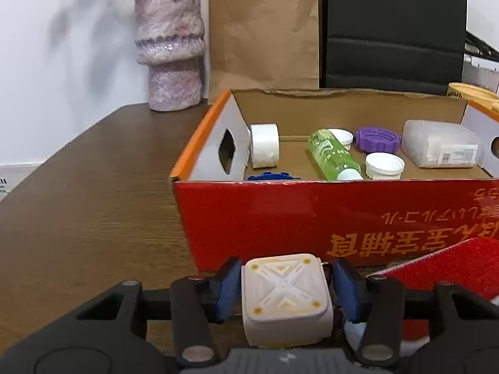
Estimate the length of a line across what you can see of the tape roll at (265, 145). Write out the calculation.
Physical size ~ 2.9 cm
Opposite edges: (249, 146), (279, 145)
Size in pixels = sqrt((279 - 249)**2 + (146 - 145)**2) = 30 px
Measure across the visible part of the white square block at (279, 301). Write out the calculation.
Physical size ~ 3.7 cm
Opposite edges: (241, 306), (330, 296)
Size in pixels = sqrt((330 - 241)**2 + (306 - 296)**2) = 90 px
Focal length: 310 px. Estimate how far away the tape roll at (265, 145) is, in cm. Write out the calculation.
Depth = focal length * physical size / size in pixels = 310 * 2.9 / 30 = 30.0 cm
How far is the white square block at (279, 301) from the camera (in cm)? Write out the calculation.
Depth = focal length * physical size / size in pixels = 310 * 3.7 / 90 = 12.7 cm
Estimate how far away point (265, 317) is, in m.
0.12
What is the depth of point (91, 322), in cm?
6.2
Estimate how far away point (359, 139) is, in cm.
34.7
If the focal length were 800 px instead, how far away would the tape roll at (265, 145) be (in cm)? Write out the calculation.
Depth = focal length * physical size / size in pixels = 800 * 2.9 / 30 = 77.3 cm
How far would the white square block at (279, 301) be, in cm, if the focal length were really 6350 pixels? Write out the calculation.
Depth = focal length * physical size / size in pixels = 6350 * 3.7 / 90 = 261.1 cm
